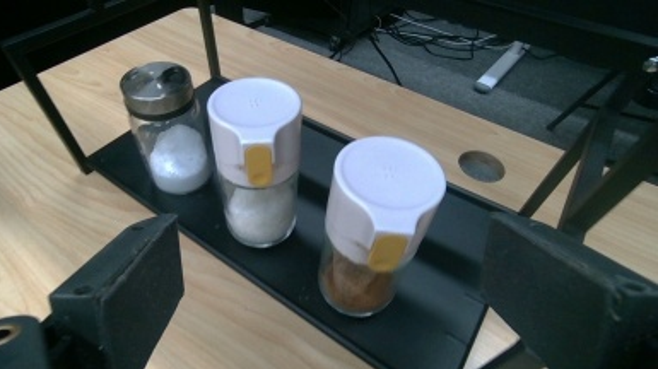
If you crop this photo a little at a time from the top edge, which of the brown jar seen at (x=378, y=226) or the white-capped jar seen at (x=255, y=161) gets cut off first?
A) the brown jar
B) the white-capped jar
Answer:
B
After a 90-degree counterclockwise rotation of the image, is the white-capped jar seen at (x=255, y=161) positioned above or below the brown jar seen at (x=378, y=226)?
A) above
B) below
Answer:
B
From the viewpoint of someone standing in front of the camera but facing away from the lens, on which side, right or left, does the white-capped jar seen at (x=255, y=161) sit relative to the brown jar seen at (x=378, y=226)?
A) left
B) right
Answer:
A
